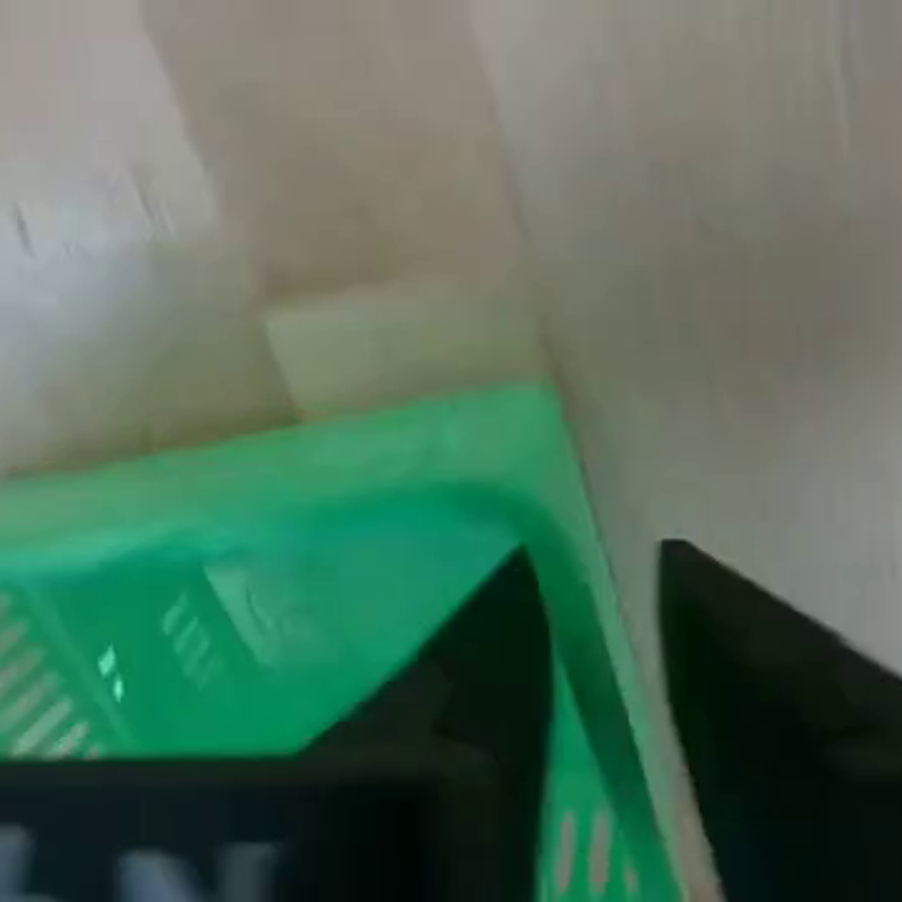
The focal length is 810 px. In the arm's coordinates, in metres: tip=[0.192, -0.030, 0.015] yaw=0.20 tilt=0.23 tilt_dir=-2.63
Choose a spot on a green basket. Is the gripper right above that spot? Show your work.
Green basket: pixel (129, 612)
Going straight down, the gripper lands at: (614, 587)
Gap right in the image ≈ -0.102 m
Gap up in the image ≈ -0.037 m
Image right, in the arm's axes = (cos(yaw), sin(yaw)) = (cos(0.20), sin(0.20)) = (0.980, 0.199)
Image up, in the arm's axes = (-sin(yaw), cos(yaw)) = (-0.199, 0.980)
Move = gap right × image right + gap up × image up = -0.102 × (0.980, 0.199) + (-0.037) × (-0.199, 0.980) = (-0.093, -0.057) m
Goal = tip + move = (0.192, -0.030) + (-0.093, -0.057) = (0.099, -0.087) m
Length of the move = √((-0.093)² + (-0.057)²) = 0.109 m
Lined up (within 0.02 m)? 0.109 ≥ 0.02, so no
